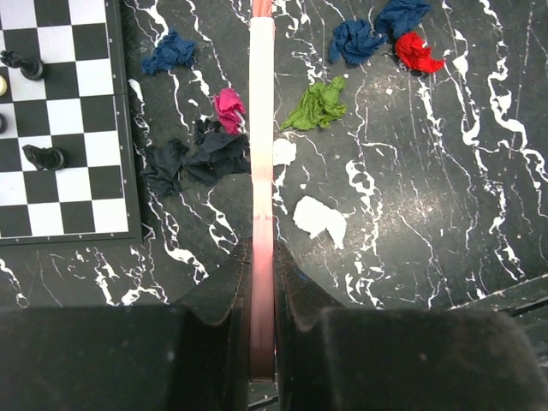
Between pixel (419, 231) and pixel (288, 324), the one lying at greater depth is pixel (419, 231).
The direct distance between pixel (165, 302) and pixel (494, 360) works out to 0.40 metres.
The actual distance between pixel (419, 231) and pixel (288, 324) is close to 0.35 metres.
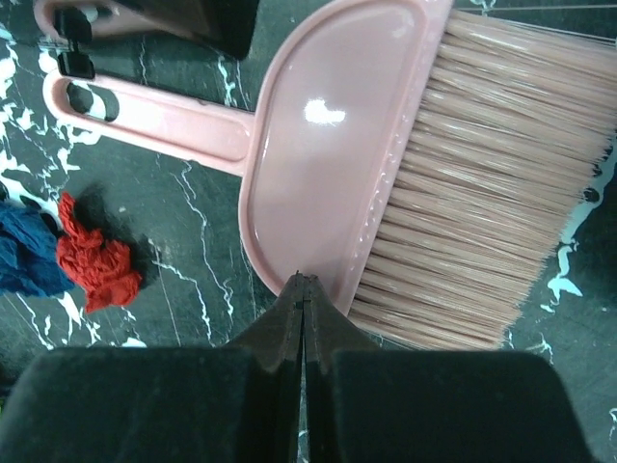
Between pixel (523, 129) and pixel (414, 293), the one lying at greater depth is pixel (414, 293).
The direct distance between pixel (351, 265) and pixel (600, 430) works out to 0.14 metres.
The actual distance between pixel (477, 184) and pixel (490, 332) is close to 0.06 metres.
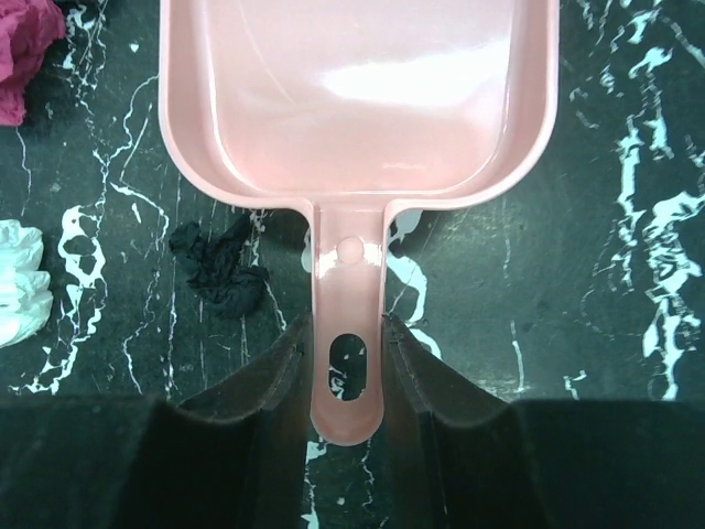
Between pixel (584, 238) and pixel (354, 315), the one lying at greater depth is pixel (584, 238).
The direct distance between pixel (633, 20) and pixel (660, 317) works out to 0.15 metres.
The actual distance between pixel (36, 81) and pixel (219, 316) is close to 0.16 metres.
